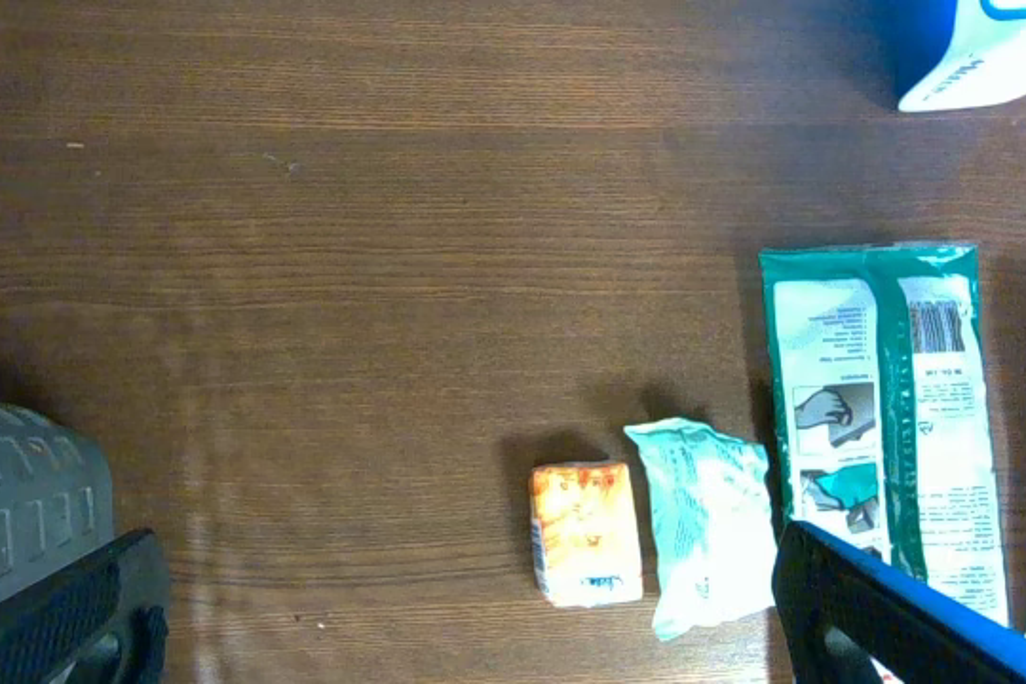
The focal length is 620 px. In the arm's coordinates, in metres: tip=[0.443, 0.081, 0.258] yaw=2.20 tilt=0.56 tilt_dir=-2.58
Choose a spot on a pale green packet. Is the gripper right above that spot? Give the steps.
Pale green packet: pixel (873, 306)
Spot straight below the gripper: (452, 446)
Gap right in the image ~ 0.247 m
Gap up in the image ~ 0.085 m
Image right, in the arm's axes = (cos(yaw), sin(yaw)) = (cos(2.20), sin(2.20)) = (-0.589, 0.808)
Image up, in the arm's axes = (-sin(yaw), cos(yaw)) = (-0.808, -0.589)
Move = gap right * image right + gap up * image up = 0.247 * (-0.589, 0.808) + 0.085 * (-0.808, -0.589) = (-0.214, 0.150) m
Goal = tip + move = (0.443, 0.081) + (-0.214, 0.150) = (0.229, 0.231) m
Length of the move = sqrt((-0.214)**2 + 0.150**2) = 0.261 m
Lined up (within 0.02 m)? 0.261 >= 0.02, so no
